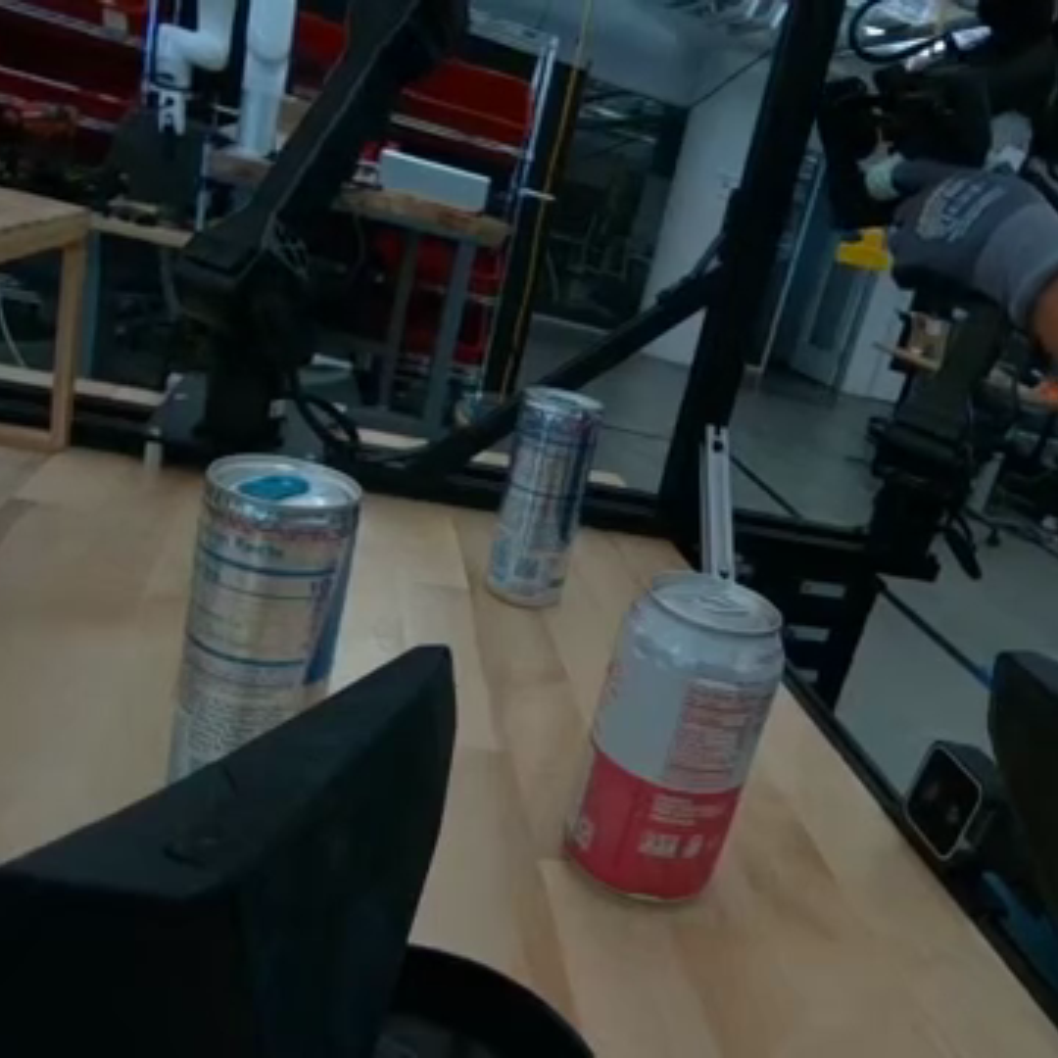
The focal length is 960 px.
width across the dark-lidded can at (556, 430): 4.7 cm.
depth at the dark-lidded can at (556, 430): 59.9 cm.
